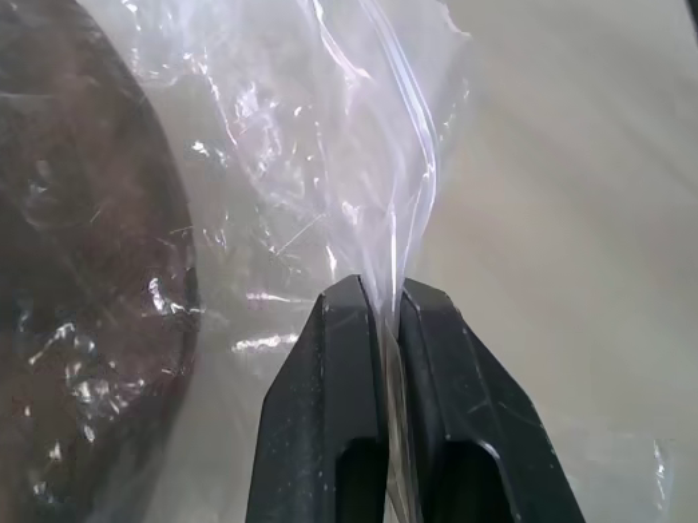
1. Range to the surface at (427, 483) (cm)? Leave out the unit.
6.5
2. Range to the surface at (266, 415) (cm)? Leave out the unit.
6.6
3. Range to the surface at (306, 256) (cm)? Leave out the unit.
11.3
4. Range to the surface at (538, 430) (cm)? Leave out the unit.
6.5
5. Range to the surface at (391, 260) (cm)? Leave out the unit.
9.3
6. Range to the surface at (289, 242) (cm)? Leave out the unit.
11.4
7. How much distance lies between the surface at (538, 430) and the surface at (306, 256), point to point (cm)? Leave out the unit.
6.2
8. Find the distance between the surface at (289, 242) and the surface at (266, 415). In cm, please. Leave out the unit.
5.3
